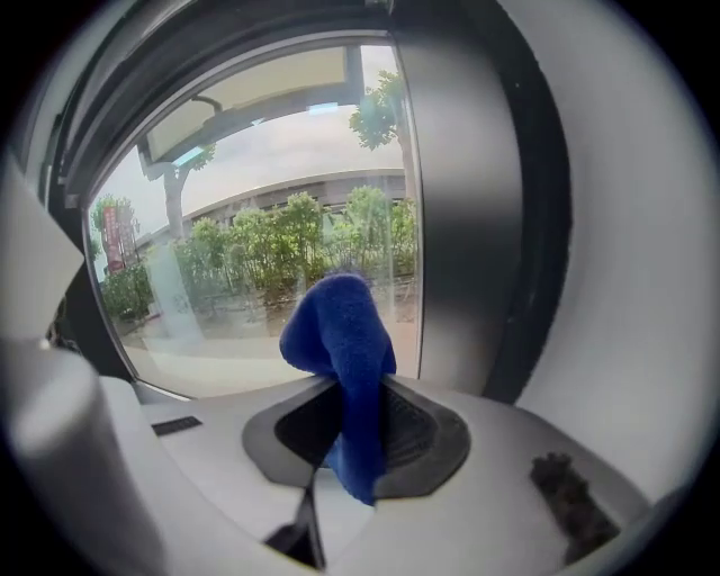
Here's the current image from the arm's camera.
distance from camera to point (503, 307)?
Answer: 8.5 centimetres from the camera.
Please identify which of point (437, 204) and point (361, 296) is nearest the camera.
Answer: Going with point (361, 296).
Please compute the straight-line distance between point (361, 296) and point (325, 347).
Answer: I get 3.8 centimetres.
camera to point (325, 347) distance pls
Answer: Point (325, 347) sits about 9.9 centimetres away.
